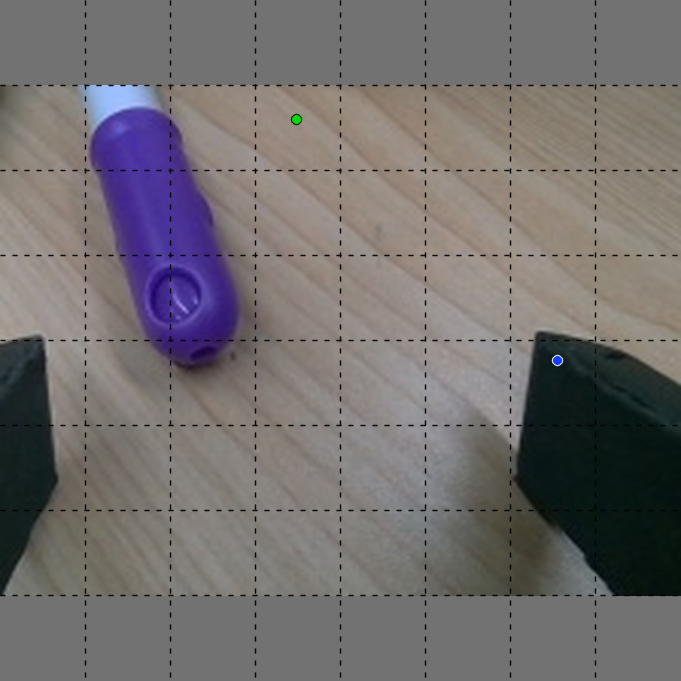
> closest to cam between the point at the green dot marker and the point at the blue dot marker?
point at the blue dot marker
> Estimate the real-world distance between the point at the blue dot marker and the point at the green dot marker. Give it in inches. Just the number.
3.2
